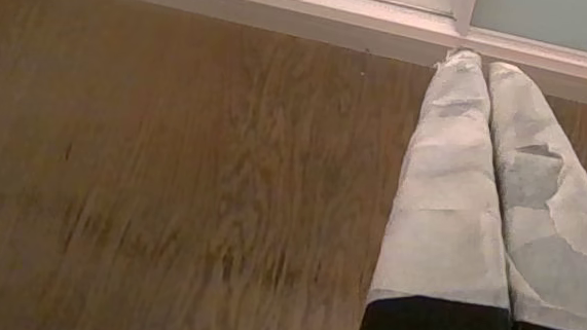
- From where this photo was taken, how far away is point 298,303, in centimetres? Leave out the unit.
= 72.4
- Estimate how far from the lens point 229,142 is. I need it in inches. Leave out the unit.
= 31.0
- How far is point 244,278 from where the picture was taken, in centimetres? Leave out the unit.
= 73.8
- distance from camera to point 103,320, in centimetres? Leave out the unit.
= 74.2
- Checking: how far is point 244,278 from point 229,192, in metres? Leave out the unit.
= 0.097
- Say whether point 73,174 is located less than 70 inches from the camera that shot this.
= yes
